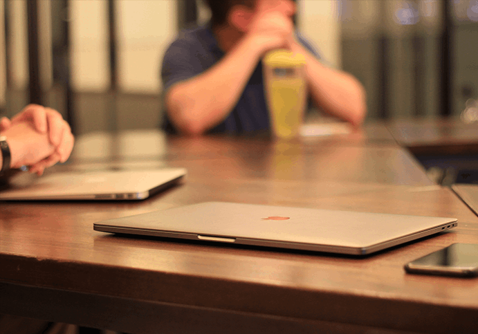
Input: how far is it the glass of juice at pixel (285, 91) to the laptop at pixel (281, 227)
(Unit: inches) A rough figure will do. Answer in JSON.
Output: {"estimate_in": 30}
Input: teleop here, will the glass of juice at pixel (285, 91) fit between the pads at 2 in open? Answer in JSON.
Output: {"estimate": false}
Input: How long do you think the glass of juice at pixel (285, 91) is? (Unit: inches) A rough figure will do. Answer in JSON.
Output: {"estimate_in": 7}
